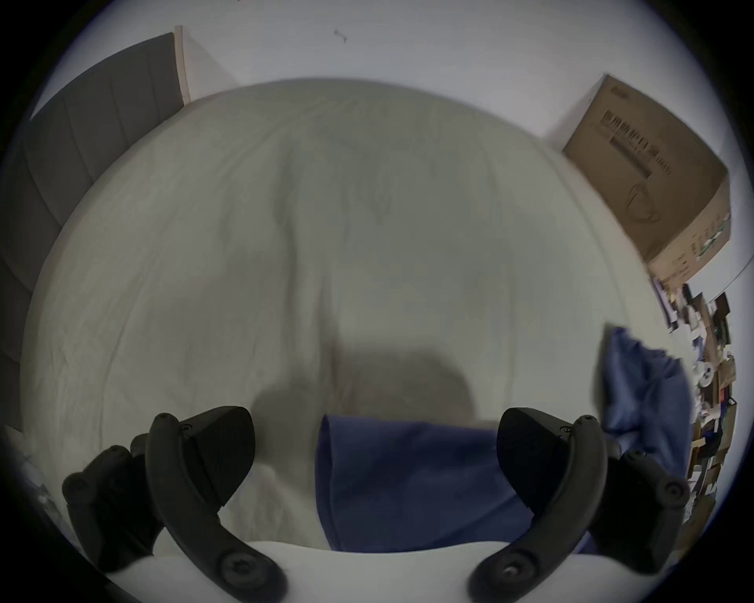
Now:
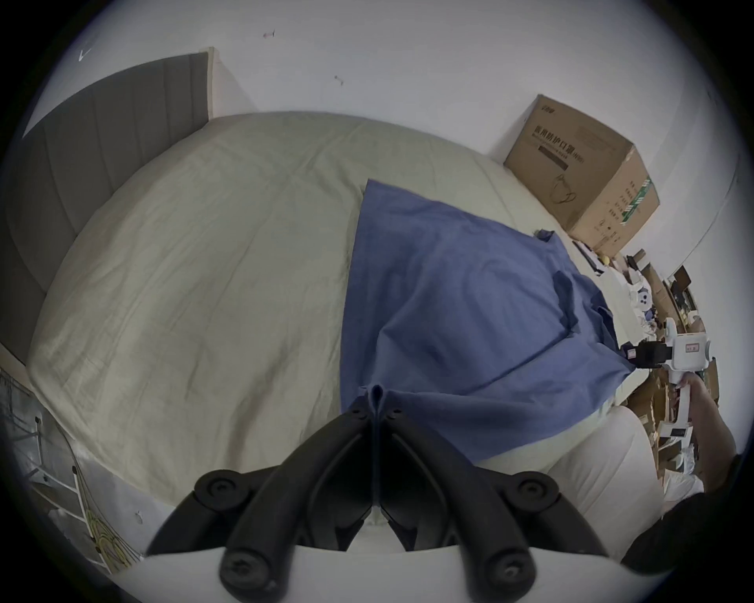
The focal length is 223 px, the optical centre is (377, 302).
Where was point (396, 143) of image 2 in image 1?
[421, 112]
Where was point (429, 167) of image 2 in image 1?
[482, 153]
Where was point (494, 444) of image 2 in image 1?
out of view
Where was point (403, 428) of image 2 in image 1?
on the gripper
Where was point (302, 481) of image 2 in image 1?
on the gripper
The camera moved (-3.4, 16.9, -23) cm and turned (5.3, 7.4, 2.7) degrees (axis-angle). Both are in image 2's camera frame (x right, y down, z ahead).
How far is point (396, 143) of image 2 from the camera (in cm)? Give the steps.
Same point in image 1: (421, 112)
Lens distortion: too large to triangulate
Depth by eye: about 58.4 cm
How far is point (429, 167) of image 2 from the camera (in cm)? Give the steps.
Same point in image 1: (482, 153)
Lens distortion: too large to triangulate
Depth by eye: about 51.6 cm
